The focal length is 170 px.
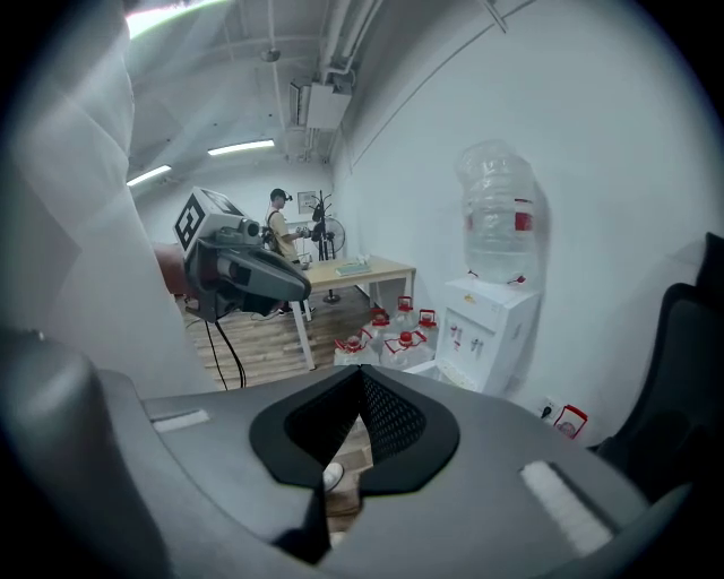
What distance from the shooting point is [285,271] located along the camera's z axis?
181mm

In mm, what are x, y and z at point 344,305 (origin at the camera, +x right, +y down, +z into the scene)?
(-303, 340, 2593)

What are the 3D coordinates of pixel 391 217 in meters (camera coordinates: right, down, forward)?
(0.279, -0.666, 1.647)

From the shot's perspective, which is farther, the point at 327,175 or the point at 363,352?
the point at 327,175

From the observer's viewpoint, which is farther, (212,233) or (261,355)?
(261,355)

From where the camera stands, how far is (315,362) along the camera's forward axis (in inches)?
56.38

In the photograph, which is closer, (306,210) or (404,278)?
(404,278)

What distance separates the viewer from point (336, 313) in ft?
7.68

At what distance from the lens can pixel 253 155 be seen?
10.542 ft

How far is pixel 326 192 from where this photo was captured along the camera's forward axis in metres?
4.26

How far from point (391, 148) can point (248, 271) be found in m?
1.84

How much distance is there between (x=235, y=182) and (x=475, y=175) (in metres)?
5.20

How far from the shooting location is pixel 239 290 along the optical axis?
188 millimetres

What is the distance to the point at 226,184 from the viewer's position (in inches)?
130.89

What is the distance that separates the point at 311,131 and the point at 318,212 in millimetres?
2037

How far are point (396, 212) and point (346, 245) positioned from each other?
6.952ft

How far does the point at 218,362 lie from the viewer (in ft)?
4.41

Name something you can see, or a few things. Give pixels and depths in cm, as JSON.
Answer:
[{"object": "dispenser", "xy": [489, 329], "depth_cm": 50.7}]
